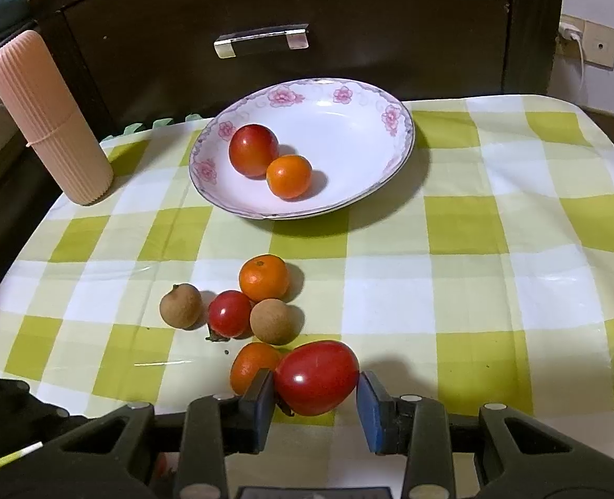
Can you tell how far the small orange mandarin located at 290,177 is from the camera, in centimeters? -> approx. 28.6 centimeters
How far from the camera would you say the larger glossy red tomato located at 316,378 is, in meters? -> approx. 0.134 meters
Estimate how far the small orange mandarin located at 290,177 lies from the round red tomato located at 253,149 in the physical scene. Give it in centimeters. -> approx. 4.4 centimeters
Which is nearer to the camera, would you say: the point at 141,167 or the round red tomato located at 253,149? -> the round red tomato located at 253,149
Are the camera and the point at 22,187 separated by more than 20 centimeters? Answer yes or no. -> yes
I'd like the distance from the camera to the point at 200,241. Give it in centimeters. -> approx. 30.3 centimeters
